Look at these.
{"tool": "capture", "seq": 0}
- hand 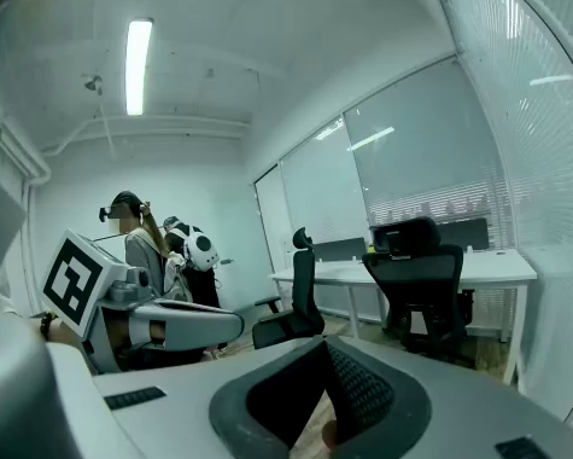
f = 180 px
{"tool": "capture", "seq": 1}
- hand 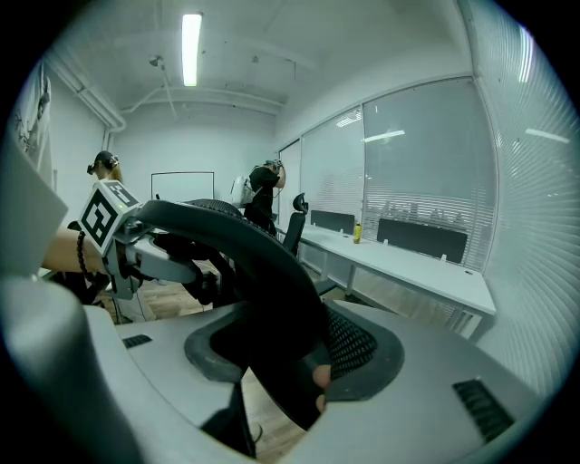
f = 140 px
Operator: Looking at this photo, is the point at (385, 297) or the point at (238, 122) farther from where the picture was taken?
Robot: the point at (238, 122)
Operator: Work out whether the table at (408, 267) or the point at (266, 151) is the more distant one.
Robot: the point at (266, 151)
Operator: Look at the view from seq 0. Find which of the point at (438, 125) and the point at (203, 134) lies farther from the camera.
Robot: the point at (203, 134)
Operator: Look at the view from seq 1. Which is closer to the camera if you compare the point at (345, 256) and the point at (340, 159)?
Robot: the point at (345, 256)
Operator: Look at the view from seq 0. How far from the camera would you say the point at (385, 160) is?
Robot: about 1.48 m
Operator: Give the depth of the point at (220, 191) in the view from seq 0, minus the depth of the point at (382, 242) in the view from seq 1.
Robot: 2.12 m
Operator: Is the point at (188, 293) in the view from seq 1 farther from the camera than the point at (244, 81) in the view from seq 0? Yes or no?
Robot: no
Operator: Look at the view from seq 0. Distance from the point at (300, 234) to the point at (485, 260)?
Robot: about 1.36 m
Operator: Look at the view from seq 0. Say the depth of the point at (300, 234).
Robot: about 1.49 m
